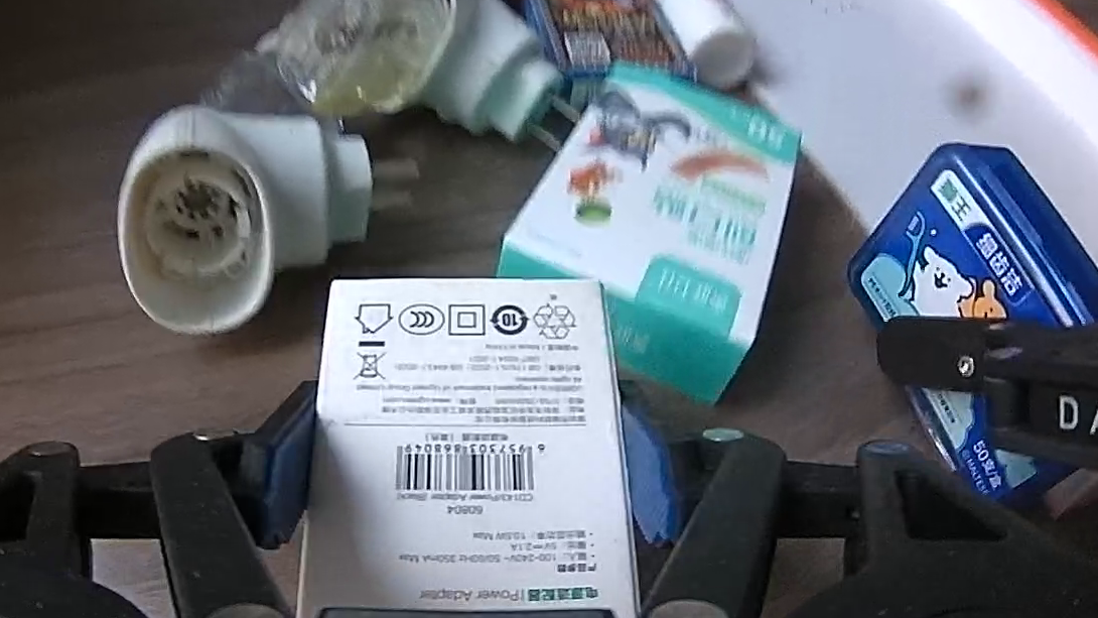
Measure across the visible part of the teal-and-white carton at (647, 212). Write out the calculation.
Physical size ≈ 7.1 cm
Endpoints: (557, 156), (767, 287)
Size in pixels = √((767 - 557)² + (287 - 156)²) = 248 px
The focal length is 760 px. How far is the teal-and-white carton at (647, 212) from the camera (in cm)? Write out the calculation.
Distance from the camera = focal length × physical size / size in pixels = 760 × 7.1 / 248 = 21.8 cm
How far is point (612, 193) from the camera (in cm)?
21.2
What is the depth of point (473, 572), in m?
0.12
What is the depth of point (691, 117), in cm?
24.1
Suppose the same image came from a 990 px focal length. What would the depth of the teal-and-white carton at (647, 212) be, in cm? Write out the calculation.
Distance from the camera = focal length × physical size / size in pixels = 990 × 7.1 / 248 = 28.3 cm
